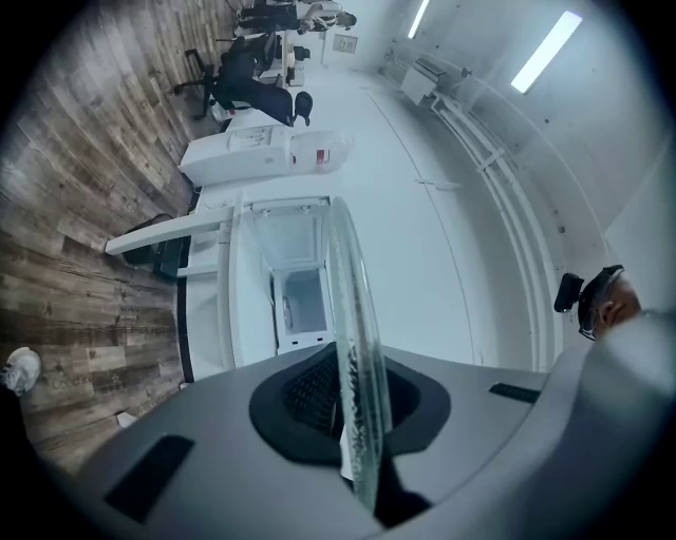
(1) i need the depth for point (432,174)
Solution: Looks like 1522 mm.
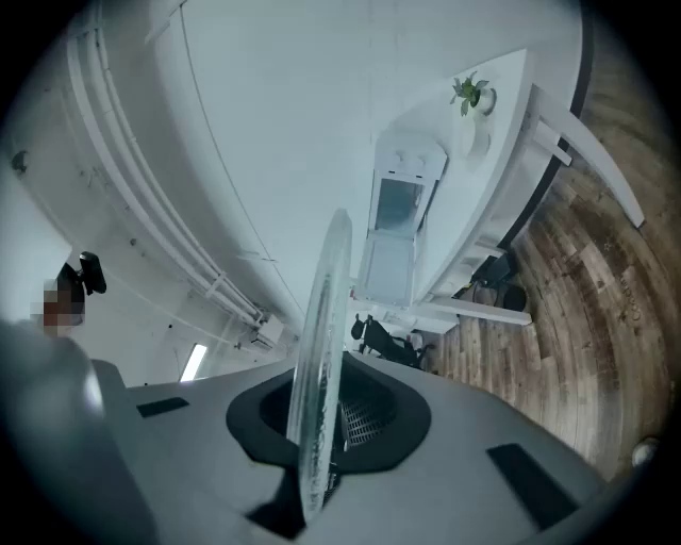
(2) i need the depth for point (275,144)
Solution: Looks like 784 mm.
